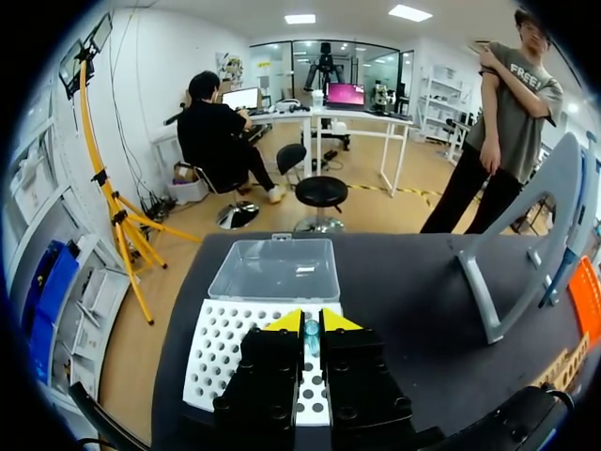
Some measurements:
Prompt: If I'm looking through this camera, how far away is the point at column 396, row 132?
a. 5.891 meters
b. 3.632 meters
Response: b

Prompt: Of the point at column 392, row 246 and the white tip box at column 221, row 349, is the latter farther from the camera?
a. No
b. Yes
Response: a

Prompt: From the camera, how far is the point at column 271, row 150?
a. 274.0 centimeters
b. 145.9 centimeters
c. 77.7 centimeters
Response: a

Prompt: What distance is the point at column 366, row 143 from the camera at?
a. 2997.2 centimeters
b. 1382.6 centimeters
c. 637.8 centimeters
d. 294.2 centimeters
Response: d

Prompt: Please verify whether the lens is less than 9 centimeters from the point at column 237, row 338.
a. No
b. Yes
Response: a

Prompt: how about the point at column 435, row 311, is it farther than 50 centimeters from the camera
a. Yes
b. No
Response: b

